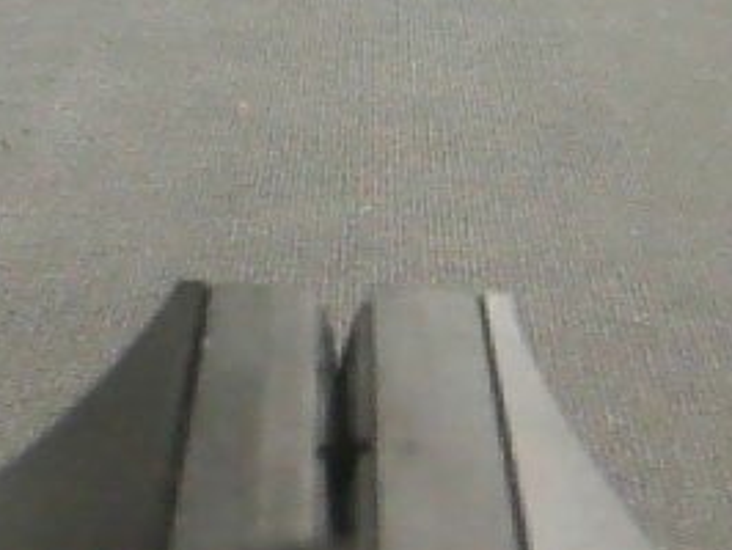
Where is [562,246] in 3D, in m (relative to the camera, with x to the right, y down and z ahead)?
(0.061, -0.009, 0.430)

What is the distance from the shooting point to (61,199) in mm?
441

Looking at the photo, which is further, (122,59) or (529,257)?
(122,59)

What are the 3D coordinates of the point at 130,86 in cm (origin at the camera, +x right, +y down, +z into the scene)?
(-9.2, -7.3, 52.2)

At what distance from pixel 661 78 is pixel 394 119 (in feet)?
0.393

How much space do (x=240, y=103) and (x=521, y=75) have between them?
11.7cm

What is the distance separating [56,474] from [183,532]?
1.1 cm

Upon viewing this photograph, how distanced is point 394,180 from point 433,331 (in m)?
0.357

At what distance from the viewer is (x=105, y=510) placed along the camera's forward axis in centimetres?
8.3

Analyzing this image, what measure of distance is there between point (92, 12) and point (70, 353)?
0.263 m

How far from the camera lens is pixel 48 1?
1.976 ft

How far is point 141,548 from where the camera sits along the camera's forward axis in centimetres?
7.9

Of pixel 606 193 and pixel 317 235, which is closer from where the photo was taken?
pixel 317 235

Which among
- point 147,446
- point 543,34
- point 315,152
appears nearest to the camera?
point 147,446

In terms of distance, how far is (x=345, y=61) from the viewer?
1.812 feet

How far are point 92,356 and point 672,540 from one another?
154 millimetres

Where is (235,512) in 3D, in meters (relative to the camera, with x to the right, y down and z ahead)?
(-0.008, 0.014, 0.085)

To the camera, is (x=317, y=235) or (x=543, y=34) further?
(x=543, y=34)

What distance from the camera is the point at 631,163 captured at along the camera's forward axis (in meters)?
0.482

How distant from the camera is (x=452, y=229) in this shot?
43.6 centimetres

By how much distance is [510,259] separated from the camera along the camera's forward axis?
422mm

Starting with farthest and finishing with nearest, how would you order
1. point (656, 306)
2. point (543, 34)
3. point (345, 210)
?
1. point (543, 34)
2. point (345, 210)
3. point (656, 306)

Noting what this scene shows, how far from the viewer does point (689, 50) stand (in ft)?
1.892
